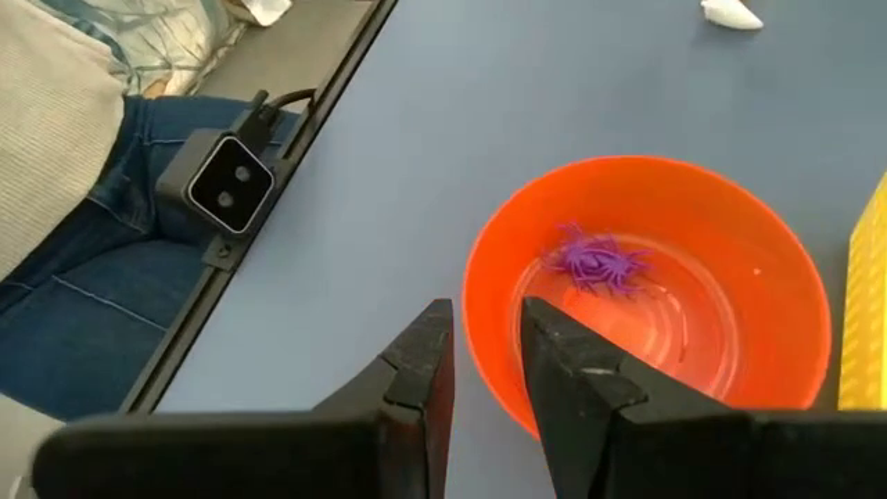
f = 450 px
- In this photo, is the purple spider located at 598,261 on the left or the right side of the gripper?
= right
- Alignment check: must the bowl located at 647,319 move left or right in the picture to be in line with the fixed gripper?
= left
